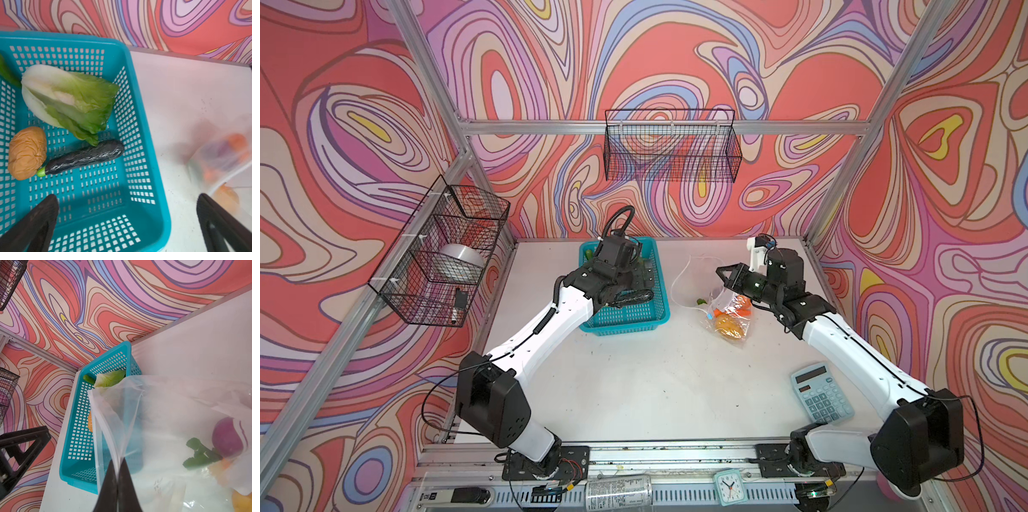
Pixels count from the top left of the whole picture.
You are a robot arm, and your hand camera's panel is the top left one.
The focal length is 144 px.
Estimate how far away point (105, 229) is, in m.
0.25
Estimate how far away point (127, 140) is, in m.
0.30
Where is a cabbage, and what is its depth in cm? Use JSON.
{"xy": [67, 99], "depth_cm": 23.7}
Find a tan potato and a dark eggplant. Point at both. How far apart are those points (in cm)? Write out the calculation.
Tan potato: pixel (27, 153), depth: about 23.0 cm
Dark eggplant: pixel (84, 157), depth: about 27.5 cm
Gap in the image plane: about 8.2 cm
Depth gap = 27.5 - 23.0 = 4.5 cm
Straight-line distance = sqrt(gap in the image plane^2 + depth gap^2) = sqrt(8.2^2 + 4.5^2) = 9.4 cm
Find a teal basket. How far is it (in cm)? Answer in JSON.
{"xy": [44, 39], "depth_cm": 25.6}
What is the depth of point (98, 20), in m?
0.39
